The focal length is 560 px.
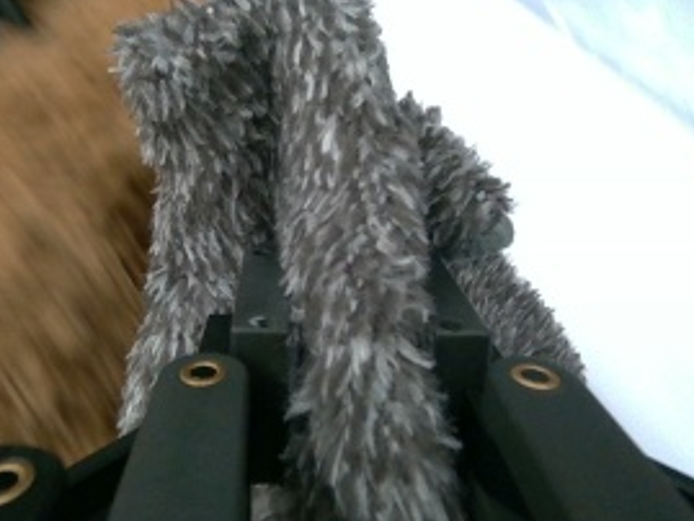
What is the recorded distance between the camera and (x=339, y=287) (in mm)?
76

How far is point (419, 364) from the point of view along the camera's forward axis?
7.2 centimetres

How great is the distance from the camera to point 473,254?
0.362 feet

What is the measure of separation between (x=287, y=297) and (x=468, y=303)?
0.026 metres

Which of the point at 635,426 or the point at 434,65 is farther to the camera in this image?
the point at 434,65

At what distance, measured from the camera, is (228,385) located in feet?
0.221

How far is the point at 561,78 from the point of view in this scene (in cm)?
26.8

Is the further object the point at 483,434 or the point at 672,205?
the point at 672,205

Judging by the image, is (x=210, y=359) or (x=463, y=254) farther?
(x=463, y=254)

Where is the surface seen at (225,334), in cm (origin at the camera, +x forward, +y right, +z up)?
(8.4, -1.8, -1.1)

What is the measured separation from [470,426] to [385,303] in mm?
19

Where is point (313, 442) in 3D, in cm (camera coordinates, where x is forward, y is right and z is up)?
(7.1, -0.4, -2.3)

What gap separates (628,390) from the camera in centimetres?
19.0

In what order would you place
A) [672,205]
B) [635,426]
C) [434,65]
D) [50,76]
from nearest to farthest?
[50,76]
[635,426]
[672,205]
[434,65]

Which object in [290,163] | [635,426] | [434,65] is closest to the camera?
[290,163]

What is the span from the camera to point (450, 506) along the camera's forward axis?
66 mm

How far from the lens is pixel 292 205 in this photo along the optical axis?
87 mm

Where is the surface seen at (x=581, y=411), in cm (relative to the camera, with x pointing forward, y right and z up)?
(6.8, 2.7, -1.7)

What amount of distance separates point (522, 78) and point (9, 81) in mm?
219

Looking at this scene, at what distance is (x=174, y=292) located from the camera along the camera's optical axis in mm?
97

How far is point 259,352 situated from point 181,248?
32 millimetres

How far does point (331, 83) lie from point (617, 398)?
15.1 cm

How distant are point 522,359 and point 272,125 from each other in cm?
5.6
